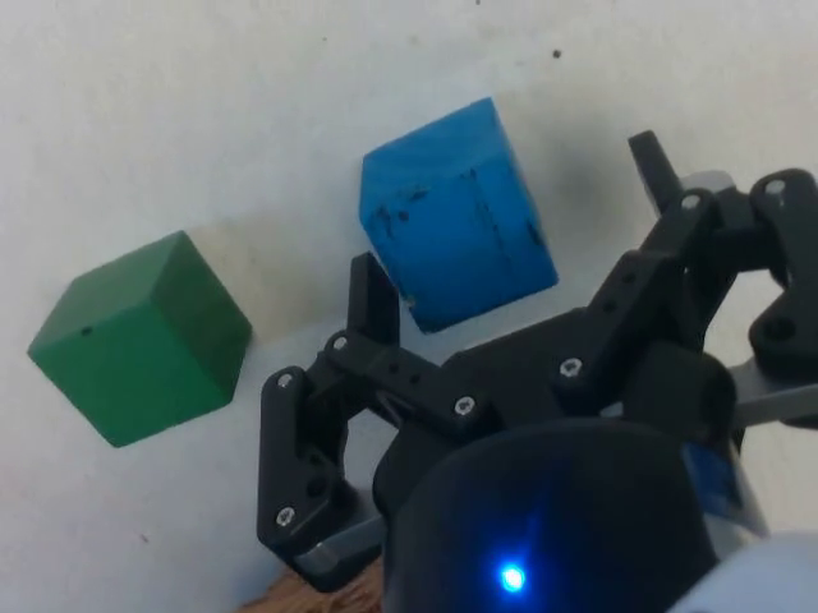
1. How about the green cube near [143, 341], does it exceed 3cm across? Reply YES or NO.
YES
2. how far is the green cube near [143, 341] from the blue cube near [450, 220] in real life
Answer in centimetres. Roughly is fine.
11cm
